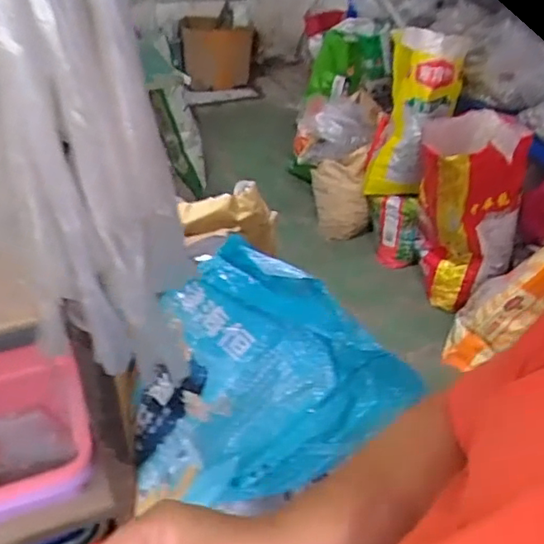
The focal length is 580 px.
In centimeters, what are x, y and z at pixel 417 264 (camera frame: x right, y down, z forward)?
(46.6, -2.5, 187.6)

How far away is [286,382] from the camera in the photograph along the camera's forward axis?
2.616 ft

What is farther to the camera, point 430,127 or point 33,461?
point 430,127

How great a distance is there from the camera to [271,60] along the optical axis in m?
2.516

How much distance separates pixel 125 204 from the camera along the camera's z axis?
44.5 centimetres

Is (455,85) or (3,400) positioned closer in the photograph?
(3,400)

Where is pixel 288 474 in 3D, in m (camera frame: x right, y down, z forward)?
(0.022, 0.268, 0.773)

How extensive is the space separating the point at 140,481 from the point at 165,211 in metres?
0.465

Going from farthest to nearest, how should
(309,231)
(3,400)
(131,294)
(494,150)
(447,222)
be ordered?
(309,231) → (447,222) → (494,150) → (3,400) → (131,294)

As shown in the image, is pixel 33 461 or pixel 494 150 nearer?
pixel 33 461

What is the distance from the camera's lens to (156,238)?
0.495 meters

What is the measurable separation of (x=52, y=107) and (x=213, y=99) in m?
2.291

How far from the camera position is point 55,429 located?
2.759 ft

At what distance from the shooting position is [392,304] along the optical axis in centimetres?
184.7

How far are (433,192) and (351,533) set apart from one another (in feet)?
4.555

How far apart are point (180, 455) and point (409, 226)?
1.256 metres

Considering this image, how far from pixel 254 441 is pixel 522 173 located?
113.7 centimetres

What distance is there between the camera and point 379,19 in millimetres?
1745

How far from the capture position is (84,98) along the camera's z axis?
390mm

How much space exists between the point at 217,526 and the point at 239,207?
0.797 metres

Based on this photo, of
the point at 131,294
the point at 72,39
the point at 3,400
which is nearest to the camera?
the point at 72,39

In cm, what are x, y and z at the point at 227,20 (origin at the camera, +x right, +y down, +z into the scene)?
(-19.2, -109.4, 254.1)

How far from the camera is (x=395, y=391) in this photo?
30.11 inches
